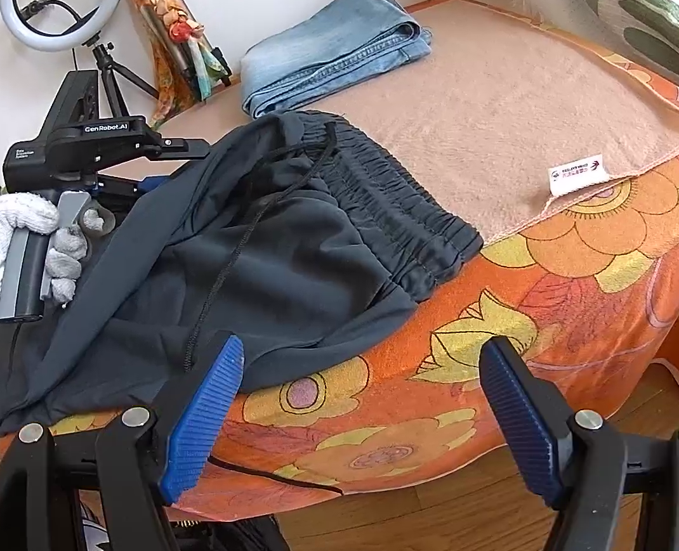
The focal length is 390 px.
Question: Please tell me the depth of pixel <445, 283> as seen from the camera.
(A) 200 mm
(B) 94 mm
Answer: (A)

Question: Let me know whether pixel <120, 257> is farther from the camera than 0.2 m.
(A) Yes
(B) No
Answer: (A)

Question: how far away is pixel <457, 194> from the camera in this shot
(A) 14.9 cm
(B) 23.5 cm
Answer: (B)

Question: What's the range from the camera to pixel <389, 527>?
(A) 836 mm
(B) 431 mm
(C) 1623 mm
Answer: (B)

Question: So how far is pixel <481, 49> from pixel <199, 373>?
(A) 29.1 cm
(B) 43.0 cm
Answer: (B)

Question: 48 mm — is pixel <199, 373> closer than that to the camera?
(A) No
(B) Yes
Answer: (A)

